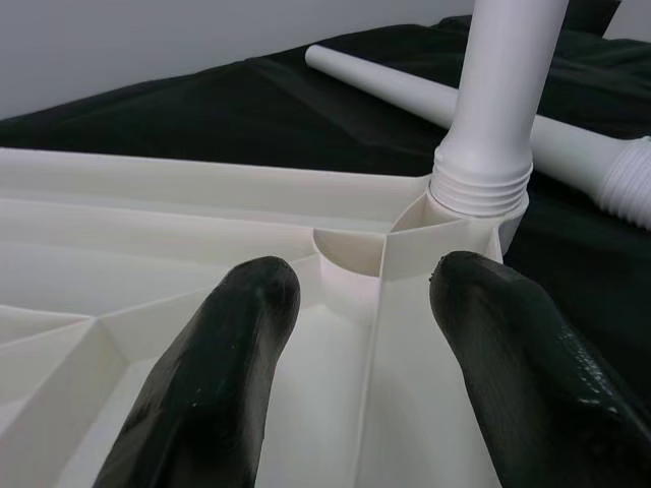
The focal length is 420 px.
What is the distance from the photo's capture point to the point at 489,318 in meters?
0.073

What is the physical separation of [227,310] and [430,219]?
15.8 centimetres

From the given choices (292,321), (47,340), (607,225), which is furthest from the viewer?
(607,225)

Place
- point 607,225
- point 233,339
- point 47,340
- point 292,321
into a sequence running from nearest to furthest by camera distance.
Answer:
point 233,339
point 292,321
point 47,340
point 607,225

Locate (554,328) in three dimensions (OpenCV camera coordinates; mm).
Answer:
(36, 14, 65)

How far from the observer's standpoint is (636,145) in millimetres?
229

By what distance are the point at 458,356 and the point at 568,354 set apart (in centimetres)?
2.9

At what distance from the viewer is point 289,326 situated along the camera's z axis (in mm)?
91

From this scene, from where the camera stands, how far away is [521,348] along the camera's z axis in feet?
0.210

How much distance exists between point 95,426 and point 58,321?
0.138 feet

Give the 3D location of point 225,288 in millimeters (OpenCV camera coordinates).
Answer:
(-20, 9, 81)

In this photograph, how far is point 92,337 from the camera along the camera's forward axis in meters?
0.155

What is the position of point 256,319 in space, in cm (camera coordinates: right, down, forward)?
(-1.2, 1.3, 7.0)

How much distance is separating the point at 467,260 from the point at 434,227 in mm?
100

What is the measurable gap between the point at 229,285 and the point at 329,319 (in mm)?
98

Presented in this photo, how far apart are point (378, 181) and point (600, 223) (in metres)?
0.131

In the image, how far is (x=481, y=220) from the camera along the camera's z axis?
19.6 cm

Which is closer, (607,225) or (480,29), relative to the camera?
(480,29)

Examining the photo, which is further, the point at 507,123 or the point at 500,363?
the point at 507,123

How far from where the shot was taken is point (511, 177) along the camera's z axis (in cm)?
19.2

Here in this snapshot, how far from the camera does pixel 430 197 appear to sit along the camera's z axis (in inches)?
8.33

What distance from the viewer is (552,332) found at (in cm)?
6.4

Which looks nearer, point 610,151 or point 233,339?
point 233,339
